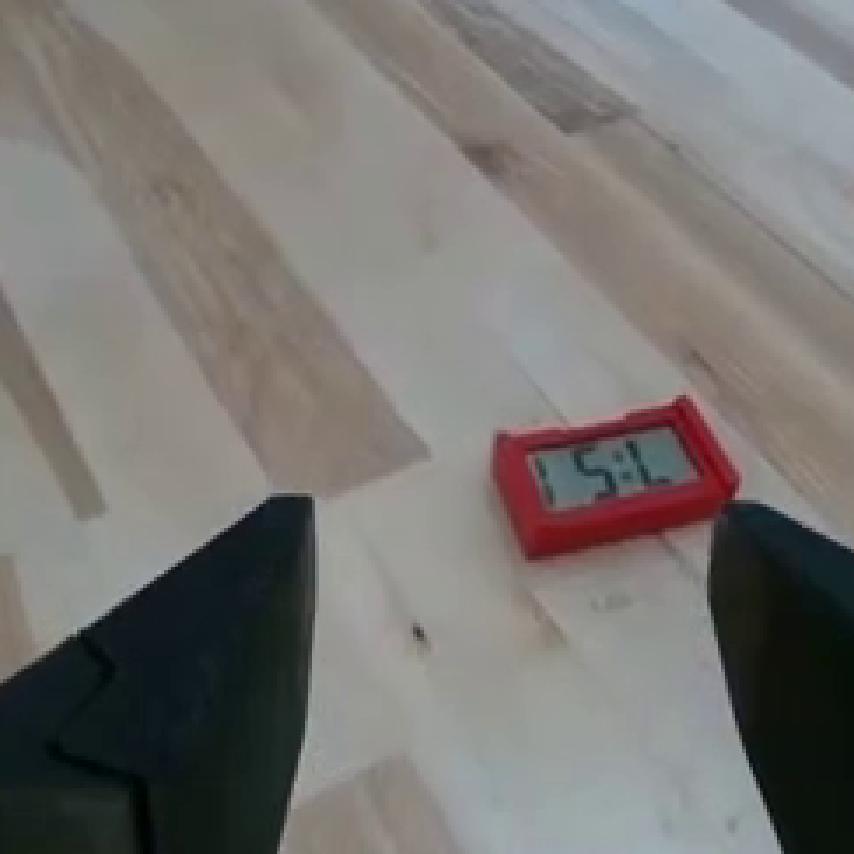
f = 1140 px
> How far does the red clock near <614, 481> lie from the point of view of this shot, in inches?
12.4in
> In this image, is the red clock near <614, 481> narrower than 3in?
yep
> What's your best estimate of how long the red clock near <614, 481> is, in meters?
0.063m
